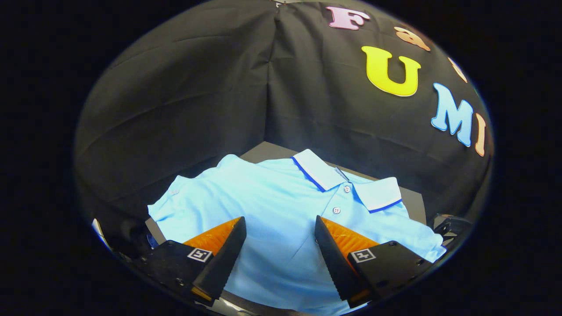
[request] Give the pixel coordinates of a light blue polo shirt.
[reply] (272, 206)
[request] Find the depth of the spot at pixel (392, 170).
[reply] Around 25.5 inches.
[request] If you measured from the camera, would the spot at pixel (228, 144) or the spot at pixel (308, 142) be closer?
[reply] The spot at pixel (228, 144).
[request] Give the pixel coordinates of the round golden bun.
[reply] Not found.
